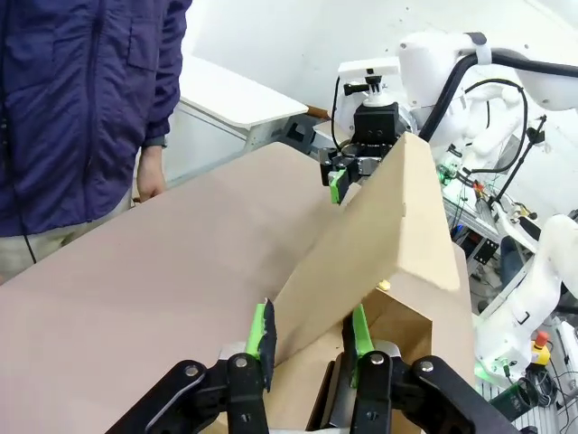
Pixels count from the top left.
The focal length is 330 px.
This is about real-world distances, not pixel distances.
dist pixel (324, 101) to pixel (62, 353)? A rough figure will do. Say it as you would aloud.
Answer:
Three thousand two hundred fifteen millimetres
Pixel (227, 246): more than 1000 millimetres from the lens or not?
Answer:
No
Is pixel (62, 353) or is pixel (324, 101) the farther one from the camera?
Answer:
Pixel (324, 101)
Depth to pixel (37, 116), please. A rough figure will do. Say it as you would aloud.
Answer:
Two hundred seventy-one millimetres
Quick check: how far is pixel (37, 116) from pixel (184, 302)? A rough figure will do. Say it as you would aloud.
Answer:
Two hundred eighty millimetres
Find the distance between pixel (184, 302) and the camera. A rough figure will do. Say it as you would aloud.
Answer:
Three hundred sixty-nine millimetres
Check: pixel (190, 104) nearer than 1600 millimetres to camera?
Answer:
Yes
